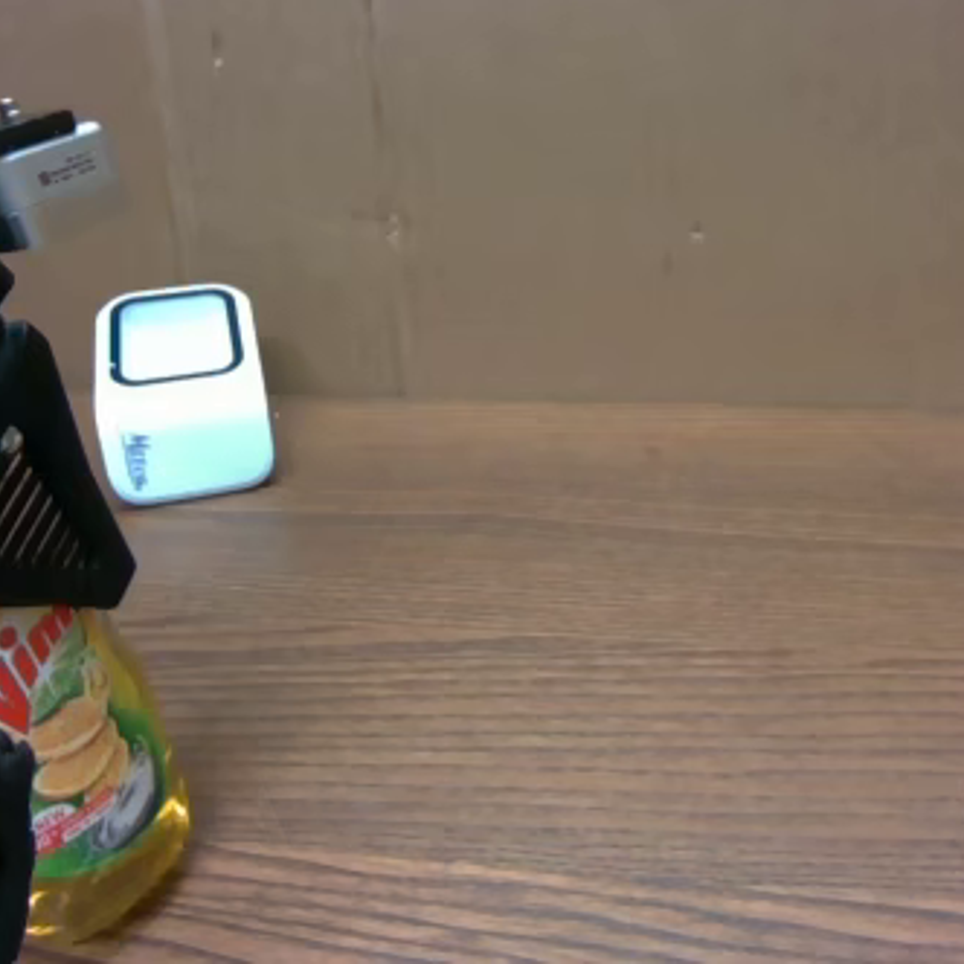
the bottle at <30, 672> offset from gripper (L/R) - left by 12.4 cm
approach-axis distance from the gripper tips to the bottle at <30, 672> - 11.4 cm
